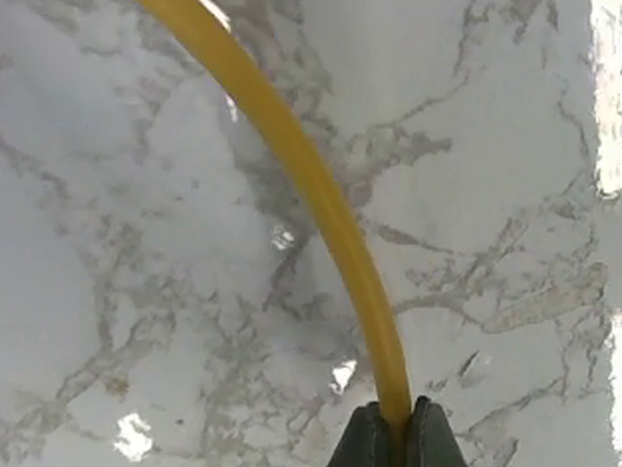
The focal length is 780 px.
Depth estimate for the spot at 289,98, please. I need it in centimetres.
12.8 cm
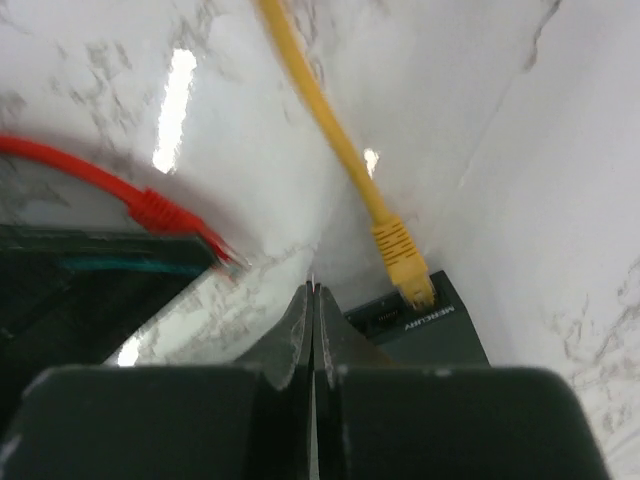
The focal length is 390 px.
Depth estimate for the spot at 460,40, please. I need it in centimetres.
11.8 cm
